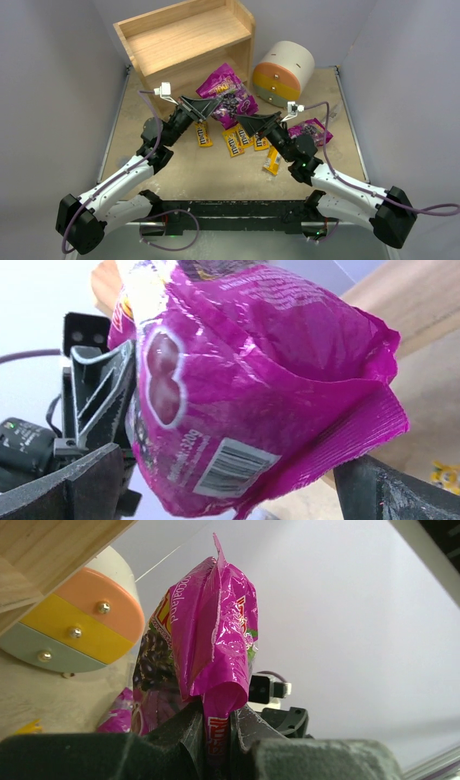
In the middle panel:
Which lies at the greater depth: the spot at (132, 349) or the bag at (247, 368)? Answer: spot at (132, 349)
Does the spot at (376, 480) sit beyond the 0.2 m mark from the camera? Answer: no
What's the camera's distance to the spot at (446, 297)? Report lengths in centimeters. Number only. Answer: 29.2
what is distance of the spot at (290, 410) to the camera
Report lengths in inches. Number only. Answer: 4.5
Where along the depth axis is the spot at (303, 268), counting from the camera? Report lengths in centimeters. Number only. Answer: 85.0
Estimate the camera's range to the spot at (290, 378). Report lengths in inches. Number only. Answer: 4.1
